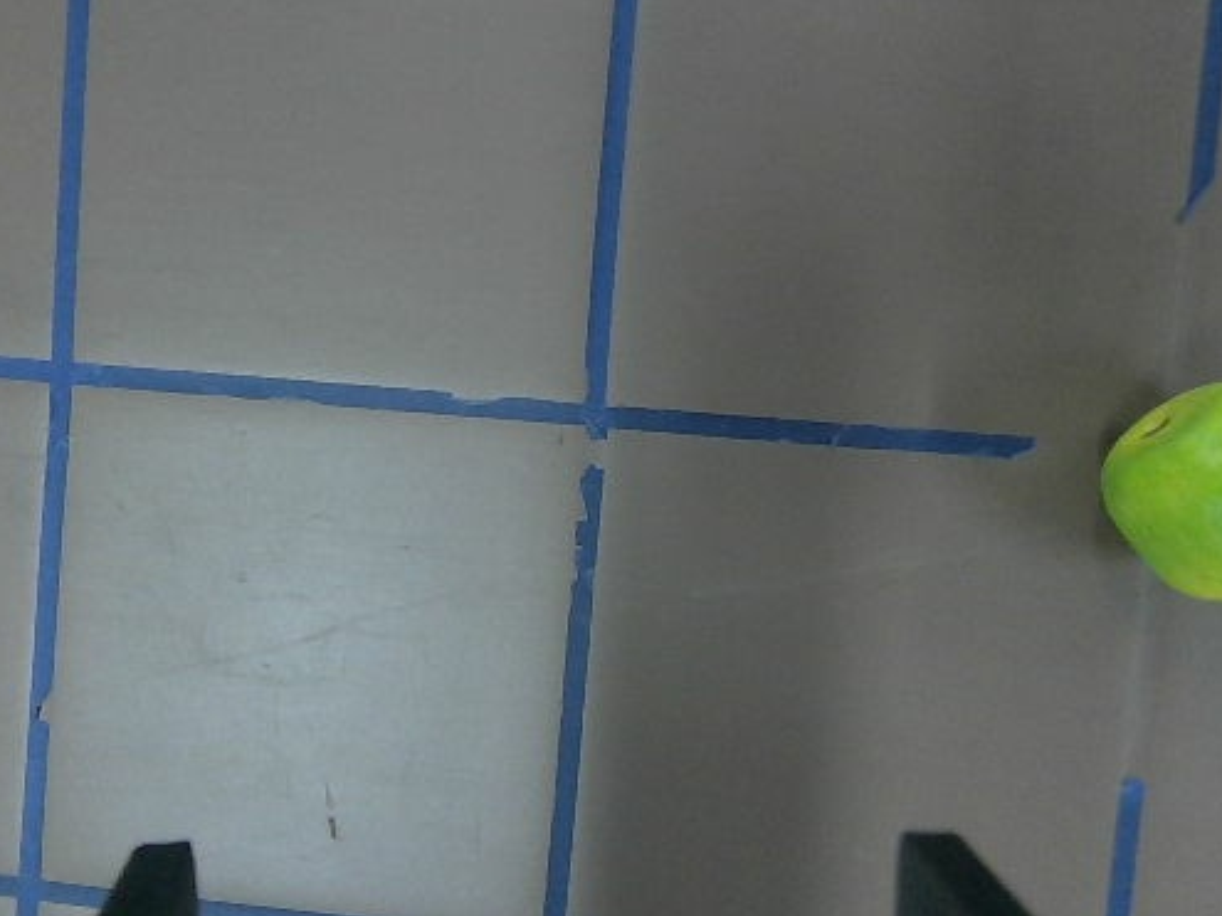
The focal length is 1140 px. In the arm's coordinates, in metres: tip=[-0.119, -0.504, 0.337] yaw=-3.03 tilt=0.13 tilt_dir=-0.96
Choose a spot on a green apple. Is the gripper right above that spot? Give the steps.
Green apple: at (1171, 465)
Going straight down, the gripper lands at: (534, 580)
Error right in the picture ≈ 0.237 m
Error up in the picture ≈ 0.046 m
Picture right, in the arm's axes = (cos(yaw), sin(yaw)) = (cos(-3.03), sin(-3.03)) = (-0.994, -0.111)
Picture up, in the arm's axes = (-sin(yaw), cos(yaw)) = (0.111, -0.994)
Move = error right × picture right + error up × picture up = 0.237 × (-0.994, -0.111) + 0.046 × (0.111, -0.994) = (-0.230, -0.072) m
Goal = tip + move = (-0.119, -0.504) + (-0.230, -0.072) = (-0.349, -0.576) m
Length of the move = √((-0.230)² + (-0.072)²) = 0.241 m
Lined up (within 0.02 m)? 0.241 ≥ 0.02, so no
